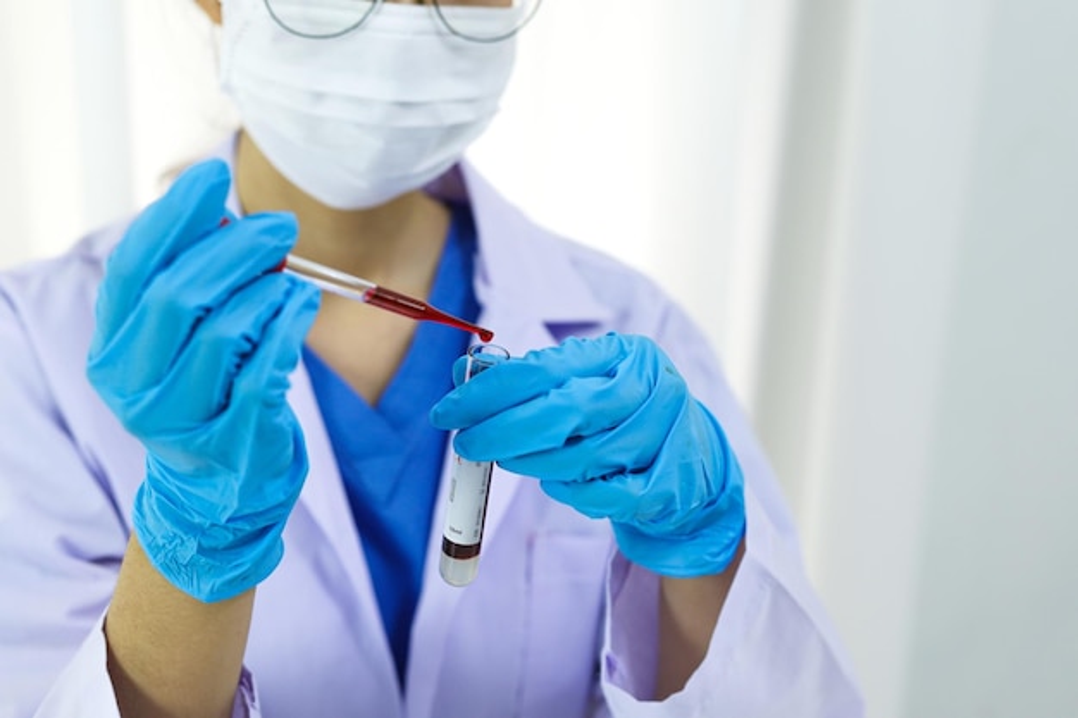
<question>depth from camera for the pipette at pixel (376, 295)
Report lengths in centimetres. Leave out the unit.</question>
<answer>64.0</answer>
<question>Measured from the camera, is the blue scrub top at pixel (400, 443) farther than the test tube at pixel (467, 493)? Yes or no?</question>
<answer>yes</answer>
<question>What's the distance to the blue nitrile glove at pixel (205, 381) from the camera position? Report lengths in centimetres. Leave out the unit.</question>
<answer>61.1</answer>
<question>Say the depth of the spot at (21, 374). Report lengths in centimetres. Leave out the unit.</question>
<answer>76.6</answer>
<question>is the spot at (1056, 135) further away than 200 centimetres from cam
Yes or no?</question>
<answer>no</answer>
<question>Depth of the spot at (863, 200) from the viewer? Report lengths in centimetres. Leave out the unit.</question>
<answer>108.7</answer>
